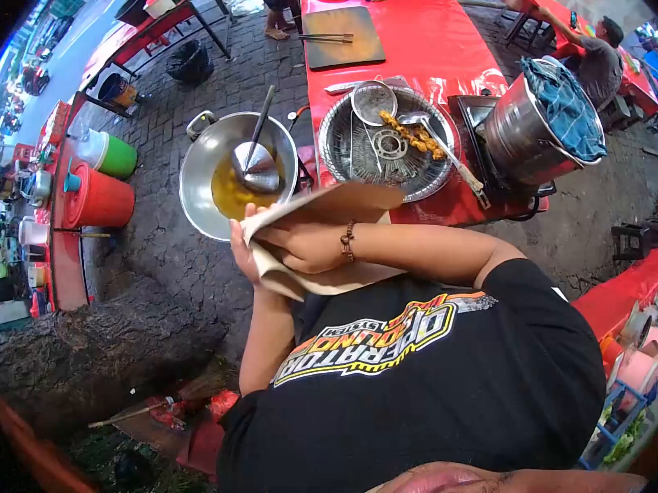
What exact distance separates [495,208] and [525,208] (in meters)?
0.119

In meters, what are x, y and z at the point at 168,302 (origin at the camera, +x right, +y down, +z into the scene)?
(-1.094, 0.382, 1.432)

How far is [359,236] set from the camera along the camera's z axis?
365 millimetres

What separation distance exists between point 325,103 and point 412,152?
0.329 meters

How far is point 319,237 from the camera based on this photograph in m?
0.373

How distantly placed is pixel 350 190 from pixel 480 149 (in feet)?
1.433

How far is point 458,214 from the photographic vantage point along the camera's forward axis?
25.60 inches

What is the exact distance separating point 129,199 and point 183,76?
1.107 m

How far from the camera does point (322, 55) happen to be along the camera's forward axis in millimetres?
705

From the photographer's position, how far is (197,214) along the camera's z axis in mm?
780

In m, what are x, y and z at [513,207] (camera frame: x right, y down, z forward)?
(0.560, -0.119, 0.612)

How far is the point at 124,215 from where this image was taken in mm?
1599

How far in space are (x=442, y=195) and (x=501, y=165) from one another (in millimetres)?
201

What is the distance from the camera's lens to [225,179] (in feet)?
2.865

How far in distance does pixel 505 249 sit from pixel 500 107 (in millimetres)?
382

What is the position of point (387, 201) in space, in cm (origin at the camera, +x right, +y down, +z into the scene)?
(10.9, -8.5, 46.0)

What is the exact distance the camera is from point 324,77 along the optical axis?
71.7 cm

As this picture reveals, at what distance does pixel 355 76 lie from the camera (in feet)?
2.343
